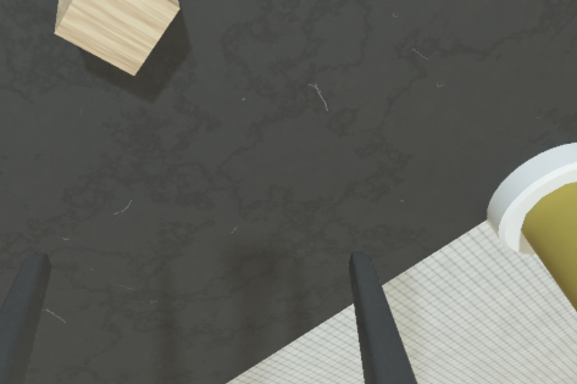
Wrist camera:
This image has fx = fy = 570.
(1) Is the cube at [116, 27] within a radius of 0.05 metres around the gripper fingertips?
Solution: Nope
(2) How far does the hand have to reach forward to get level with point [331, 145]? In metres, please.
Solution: Around 0.165 metres
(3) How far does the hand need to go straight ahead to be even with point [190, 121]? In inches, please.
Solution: Around 6.1 inches
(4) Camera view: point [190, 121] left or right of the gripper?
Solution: Left
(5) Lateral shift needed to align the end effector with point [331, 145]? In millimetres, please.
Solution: Right 61 millimetres
